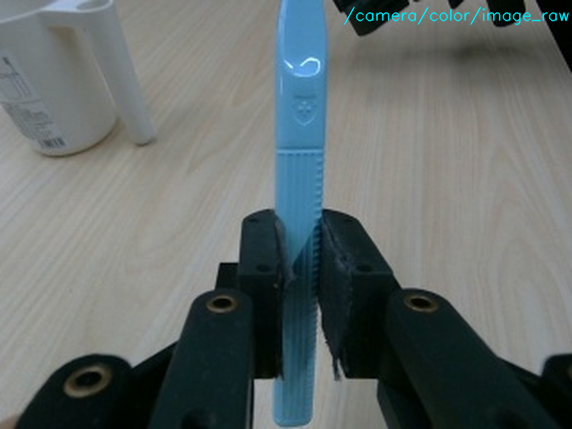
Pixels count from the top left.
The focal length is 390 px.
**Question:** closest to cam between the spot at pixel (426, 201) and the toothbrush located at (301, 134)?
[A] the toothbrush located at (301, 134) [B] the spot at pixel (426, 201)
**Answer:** [A] the toothbrush located at (301, 134)

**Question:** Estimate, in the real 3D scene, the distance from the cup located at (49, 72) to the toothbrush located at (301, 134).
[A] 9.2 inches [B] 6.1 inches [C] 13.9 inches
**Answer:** [A] 9.2 inches

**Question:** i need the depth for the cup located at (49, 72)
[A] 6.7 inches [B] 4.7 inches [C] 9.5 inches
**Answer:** [C] 9.5 inches

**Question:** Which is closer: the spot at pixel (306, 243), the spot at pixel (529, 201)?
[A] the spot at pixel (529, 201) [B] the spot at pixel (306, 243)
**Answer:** [B] the spot at pixel (306, 243)

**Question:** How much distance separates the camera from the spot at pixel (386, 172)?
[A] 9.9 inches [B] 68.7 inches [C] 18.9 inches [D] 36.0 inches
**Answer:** [A] 9.9 inches

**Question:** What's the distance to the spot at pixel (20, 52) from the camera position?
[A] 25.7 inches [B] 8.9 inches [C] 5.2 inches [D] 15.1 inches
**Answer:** [B] 8.9 inches

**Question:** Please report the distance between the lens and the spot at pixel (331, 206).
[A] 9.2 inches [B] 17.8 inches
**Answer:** [A] 9.2 inches

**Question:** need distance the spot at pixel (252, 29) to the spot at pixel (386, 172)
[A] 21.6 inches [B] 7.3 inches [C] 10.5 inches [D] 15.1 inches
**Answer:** [C] 10.5 inches

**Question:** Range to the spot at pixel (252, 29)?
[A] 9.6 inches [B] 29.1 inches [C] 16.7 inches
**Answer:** [C] 16.7 inches

